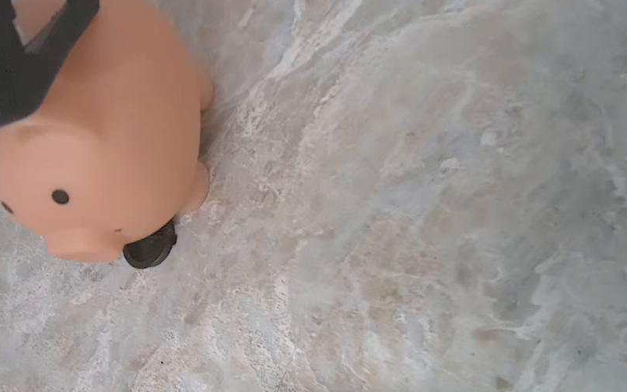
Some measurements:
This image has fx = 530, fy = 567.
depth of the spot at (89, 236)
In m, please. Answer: approx. 0.233 m
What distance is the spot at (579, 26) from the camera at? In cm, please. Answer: approx. 23.4 cm
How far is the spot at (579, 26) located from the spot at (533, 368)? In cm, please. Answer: approx. 12.1 cm
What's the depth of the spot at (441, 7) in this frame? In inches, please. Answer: approx. 10.3 in
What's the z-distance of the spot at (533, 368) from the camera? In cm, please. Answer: approx. 20.1 cm
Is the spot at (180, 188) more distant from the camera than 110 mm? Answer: yes
